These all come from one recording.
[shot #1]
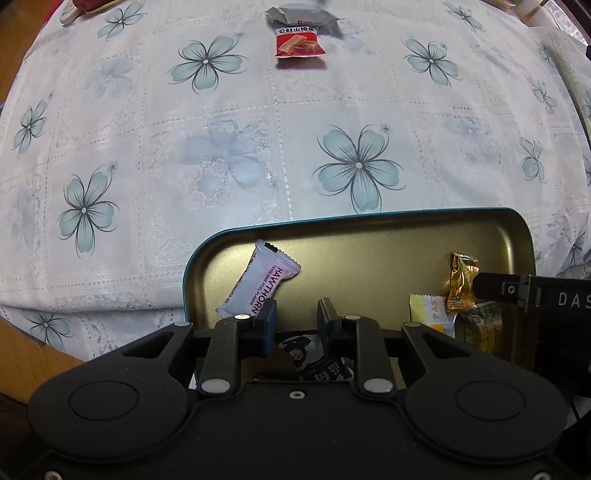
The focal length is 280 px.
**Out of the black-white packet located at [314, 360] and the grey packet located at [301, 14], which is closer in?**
black-white packet

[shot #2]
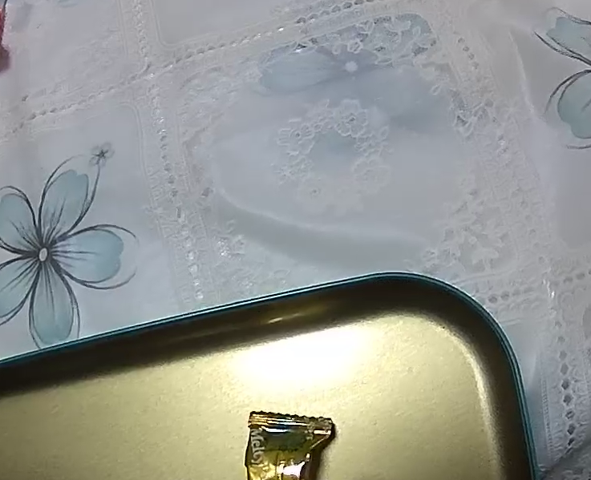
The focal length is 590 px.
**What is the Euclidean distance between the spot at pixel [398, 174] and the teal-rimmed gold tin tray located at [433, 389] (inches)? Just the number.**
3.1

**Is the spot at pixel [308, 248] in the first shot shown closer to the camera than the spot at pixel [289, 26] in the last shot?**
Yes

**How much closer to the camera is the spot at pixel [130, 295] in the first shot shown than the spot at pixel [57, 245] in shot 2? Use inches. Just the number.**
1.7

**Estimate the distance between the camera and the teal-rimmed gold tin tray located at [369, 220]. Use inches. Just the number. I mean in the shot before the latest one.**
7.8

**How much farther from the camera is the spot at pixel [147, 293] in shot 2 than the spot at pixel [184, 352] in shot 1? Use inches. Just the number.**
5.8

